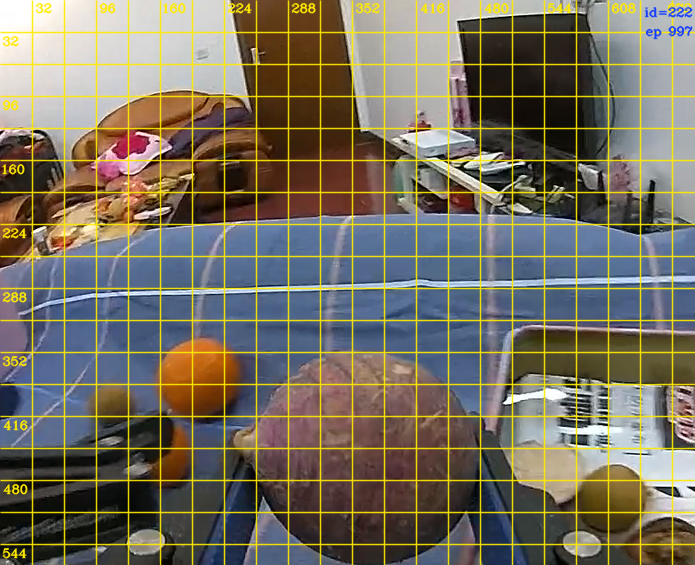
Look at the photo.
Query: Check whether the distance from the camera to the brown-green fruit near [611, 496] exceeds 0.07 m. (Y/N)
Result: Y
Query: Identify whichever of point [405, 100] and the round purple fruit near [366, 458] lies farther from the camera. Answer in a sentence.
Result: Point [405, 100] sits farther back.
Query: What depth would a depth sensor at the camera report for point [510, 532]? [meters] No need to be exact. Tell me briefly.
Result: 0.07 m from the camera.
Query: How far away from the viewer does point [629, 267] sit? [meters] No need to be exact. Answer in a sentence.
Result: It's 0.24 m away.
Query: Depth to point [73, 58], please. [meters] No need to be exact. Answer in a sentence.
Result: The camera is 3.52 m from point [73, 58].
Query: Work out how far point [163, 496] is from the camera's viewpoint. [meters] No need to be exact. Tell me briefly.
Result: About 0.22 m from the camera.
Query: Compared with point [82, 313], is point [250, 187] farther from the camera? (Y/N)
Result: Y
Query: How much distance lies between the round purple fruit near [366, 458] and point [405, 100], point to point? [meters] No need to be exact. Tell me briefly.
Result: 3.44 m
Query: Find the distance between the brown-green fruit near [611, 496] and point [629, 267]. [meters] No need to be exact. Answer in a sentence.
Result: My estimate is 0.13 m.
